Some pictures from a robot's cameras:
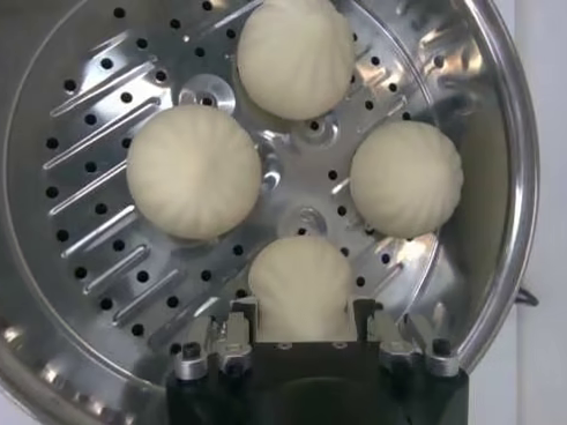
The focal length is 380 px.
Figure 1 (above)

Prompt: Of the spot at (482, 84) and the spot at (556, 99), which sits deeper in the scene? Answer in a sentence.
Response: The spot at (556, 99) is further.

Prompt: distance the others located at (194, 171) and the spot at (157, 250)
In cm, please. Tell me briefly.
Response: About 5.8 centimetres, straight-line.

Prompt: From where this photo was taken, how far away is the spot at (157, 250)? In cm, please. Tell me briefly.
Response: Close to 22.7 centimetres.

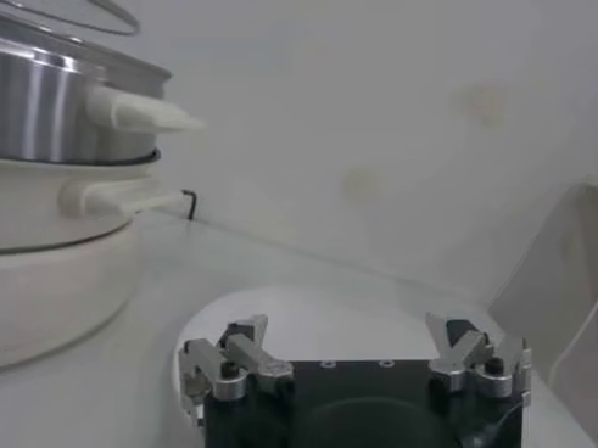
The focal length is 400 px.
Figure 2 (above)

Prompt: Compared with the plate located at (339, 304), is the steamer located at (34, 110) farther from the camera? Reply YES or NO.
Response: NO

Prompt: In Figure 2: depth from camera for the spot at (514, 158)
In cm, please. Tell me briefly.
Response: Maybe 63.9 centimetres.

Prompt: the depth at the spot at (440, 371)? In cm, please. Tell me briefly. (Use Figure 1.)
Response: 14.5 centimetres or so.

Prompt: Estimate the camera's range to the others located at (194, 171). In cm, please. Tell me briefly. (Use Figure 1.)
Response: Estimated at 20.1 centimetres.

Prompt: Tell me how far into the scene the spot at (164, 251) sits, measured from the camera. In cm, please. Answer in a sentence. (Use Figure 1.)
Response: The spot at (164, 251) sits about 22.7 centimetres away.

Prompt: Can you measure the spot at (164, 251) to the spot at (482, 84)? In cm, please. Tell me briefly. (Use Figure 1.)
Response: Close to 21.4 centimetres.

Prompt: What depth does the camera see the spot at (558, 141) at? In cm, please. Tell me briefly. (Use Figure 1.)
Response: About 44.8 centimetres.

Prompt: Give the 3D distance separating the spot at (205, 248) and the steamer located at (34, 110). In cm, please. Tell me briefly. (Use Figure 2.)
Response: Roughly 38.0 centimetres.

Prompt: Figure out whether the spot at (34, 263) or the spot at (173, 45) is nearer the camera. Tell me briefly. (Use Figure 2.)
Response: The spot at (34, 263), it seems.

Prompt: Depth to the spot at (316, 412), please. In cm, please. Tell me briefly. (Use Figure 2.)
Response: Looks like 13.6 centimetres.

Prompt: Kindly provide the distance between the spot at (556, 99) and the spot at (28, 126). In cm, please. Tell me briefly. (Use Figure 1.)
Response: About 53.7 centimetres, straight-line.

